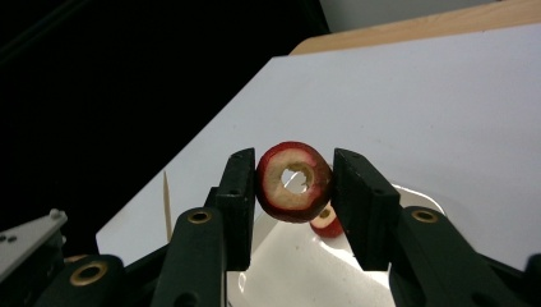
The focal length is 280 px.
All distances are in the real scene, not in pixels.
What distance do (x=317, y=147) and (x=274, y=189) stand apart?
0.786 ft

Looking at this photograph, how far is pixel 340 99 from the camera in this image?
1.206 ft

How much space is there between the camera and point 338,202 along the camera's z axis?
0.10 metres

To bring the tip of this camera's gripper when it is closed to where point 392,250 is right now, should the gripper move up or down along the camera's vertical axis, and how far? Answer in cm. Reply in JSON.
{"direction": "down", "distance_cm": 1.8}

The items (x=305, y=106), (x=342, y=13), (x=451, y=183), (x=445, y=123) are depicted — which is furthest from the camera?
(x=342, y=13)

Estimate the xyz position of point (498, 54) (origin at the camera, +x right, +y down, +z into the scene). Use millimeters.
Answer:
(222, -96, 268)

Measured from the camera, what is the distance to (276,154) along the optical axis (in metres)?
0.10

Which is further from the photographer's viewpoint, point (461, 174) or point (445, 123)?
point (445, 123)

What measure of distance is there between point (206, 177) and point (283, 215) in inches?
13.87

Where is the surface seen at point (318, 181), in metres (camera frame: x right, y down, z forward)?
(0.016, 0.009, 0.095)

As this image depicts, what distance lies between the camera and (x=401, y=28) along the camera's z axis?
1.437 feet

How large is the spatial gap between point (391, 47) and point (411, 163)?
0.21m

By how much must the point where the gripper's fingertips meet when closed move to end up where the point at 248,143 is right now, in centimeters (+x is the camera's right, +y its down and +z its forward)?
(-4.2, -2.1, 31.4)

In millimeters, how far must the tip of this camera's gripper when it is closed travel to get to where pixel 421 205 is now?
133

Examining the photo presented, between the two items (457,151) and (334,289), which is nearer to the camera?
(334,289)

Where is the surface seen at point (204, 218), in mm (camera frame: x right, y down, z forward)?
(-17, 16, 70)

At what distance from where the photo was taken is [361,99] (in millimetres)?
341

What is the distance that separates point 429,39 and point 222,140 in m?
0.34

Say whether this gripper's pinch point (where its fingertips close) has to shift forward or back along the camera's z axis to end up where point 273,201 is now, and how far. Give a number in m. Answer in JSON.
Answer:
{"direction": "back", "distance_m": 0.021}

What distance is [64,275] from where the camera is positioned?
5.4cm

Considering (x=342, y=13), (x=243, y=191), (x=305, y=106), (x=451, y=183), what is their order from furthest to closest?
(x=342, y=13) > (x=305, y=106) > (x=451, y=183) > (x=243, y=191)

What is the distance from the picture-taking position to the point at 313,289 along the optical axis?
0.686 ft

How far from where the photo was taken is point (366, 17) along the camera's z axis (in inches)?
63.69

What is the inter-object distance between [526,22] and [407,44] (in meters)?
0.12

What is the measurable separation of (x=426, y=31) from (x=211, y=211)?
442 millimetres

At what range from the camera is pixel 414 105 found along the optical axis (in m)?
0.28
